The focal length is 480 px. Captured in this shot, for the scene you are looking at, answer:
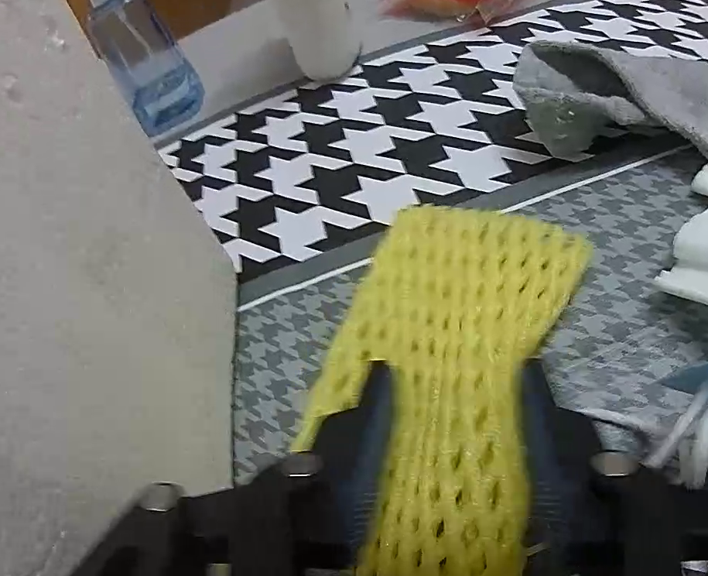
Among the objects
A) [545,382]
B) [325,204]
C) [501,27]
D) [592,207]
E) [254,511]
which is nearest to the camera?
[254,511]

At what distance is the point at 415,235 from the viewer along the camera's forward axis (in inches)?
5.65

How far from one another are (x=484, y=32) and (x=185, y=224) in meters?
0.18

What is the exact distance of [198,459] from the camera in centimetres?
12.4

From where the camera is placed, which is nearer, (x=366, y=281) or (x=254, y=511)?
(x=254, y=511)

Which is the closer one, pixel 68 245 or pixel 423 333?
pixel 68 245

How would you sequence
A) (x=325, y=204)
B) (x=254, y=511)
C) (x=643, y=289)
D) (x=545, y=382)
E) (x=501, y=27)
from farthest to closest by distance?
1. (x=501, y=27)
2. (x=325, y=204)
3. (x=643, y=289)
4. (x=545, y=382)
5. (x=254, y=511)

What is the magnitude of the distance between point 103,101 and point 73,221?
0.113 ft

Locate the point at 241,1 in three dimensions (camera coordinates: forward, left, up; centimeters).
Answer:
(237.6, 73.7, 161.9)

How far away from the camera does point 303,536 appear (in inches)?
2.68

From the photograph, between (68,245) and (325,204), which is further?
(325,204)

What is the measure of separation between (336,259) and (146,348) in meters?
0.08

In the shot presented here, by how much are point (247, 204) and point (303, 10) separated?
95 millimetres

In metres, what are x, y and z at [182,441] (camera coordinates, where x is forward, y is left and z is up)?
(0.120, 0.048, -0.041)

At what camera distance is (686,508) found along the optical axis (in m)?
0.06

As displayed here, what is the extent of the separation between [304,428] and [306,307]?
0.05 m

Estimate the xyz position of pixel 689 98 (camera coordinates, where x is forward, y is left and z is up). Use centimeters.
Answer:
(13.7, -12.4, 7.1)

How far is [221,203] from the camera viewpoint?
20.6cm

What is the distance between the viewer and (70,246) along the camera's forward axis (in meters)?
0.09

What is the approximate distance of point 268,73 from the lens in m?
0.26

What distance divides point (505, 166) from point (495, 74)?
63 mm

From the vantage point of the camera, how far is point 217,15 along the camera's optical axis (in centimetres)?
206.0

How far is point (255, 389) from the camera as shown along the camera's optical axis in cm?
15.2
